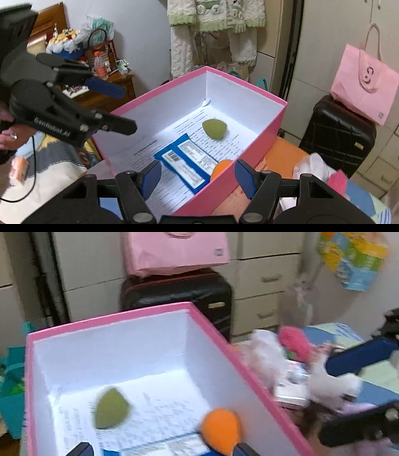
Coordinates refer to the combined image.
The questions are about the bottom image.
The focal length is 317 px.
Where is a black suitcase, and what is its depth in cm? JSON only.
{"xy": [178, 292], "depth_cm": 92.6}
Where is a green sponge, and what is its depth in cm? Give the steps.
Pixel: (110, 407)
Endpoints: (95, 423), (124, 397)
Size in pixels = sqrt((124 - 95)**2 + (423 - 397)**2) = 39 px
Physical size ~ 5.0 cm
Depth = focal length * physical size / size in pixels = 317 * 5.0 / 39 = 40.6 cm
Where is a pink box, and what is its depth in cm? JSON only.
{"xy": [114, 317], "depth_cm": 36.5}
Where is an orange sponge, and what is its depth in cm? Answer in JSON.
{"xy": [220, 429], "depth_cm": 31.0}
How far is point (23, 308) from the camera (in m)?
1.11
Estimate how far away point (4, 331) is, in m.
1.14
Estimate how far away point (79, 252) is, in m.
0.94
